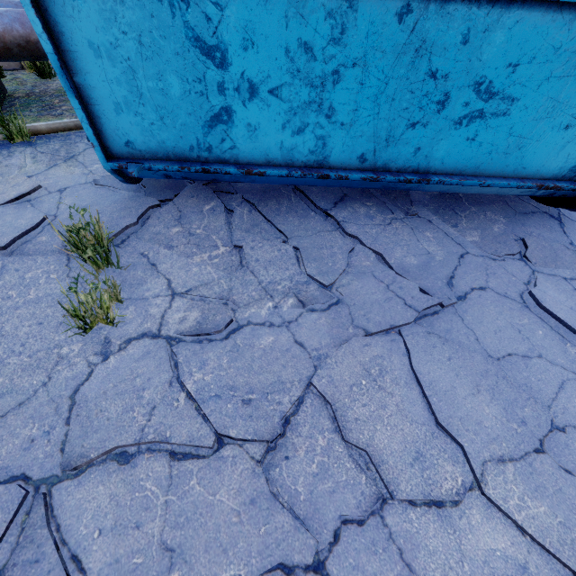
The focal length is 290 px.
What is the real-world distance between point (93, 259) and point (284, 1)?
2.48 m

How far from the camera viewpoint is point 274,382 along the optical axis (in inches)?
80.9

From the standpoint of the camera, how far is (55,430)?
1.82 metres

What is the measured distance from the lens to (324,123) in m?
2.49

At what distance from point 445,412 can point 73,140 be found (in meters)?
5.83

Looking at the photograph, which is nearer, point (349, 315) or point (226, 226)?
point (349, 315)

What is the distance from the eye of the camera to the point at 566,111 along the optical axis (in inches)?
95.3

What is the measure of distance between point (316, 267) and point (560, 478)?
2235 mm

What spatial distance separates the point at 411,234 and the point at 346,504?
8.97 feet

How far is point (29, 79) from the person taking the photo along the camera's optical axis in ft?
19.7

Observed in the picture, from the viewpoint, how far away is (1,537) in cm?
147

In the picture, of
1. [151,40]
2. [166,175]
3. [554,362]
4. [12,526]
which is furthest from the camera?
[166,175]

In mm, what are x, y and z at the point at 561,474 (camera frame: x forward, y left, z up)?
(1791, -1699, -1161)

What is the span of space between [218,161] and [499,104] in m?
2.47

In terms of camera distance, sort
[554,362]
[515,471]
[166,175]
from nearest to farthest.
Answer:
[515,471] → [554,362] → [166,175]

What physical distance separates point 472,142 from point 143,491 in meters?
3.67

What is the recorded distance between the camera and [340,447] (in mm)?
1816

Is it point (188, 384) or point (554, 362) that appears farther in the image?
point (554, 362)

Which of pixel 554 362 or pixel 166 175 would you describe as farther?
pixel 166 175

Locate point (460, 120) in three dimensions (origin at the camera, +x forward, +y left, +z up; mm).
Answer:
(2473, -1480, 1441)

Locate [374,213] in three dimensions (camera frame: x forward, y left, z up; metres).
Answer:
(3.52, -1.06, 0.91)

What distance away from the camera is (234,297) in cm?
258

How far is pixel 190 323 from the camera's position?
2.36m
